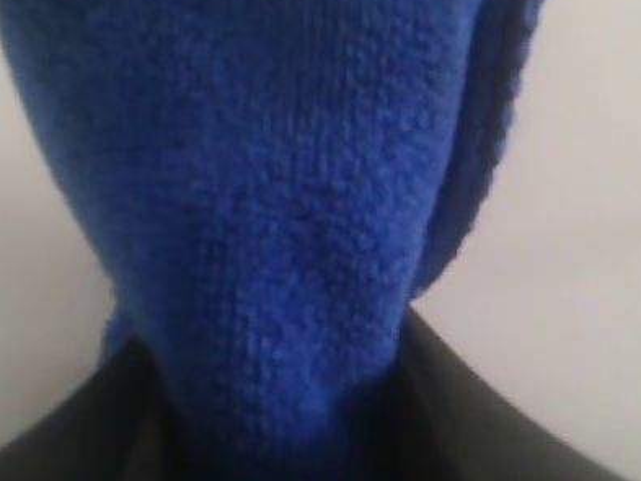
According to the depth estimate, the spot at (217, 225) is 8.3 centimeters from the camera.
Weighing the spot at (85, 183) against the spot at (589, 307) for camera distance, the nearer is the spot at (85, 183).
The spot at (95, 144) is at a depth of 8.2 centimeters.
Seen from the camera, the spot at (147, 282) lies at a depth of 8.8 centimeters.
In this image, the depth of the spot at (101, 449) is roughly 7.9 centimeters.
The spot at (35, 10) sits 7.6 centimeters from the camera.
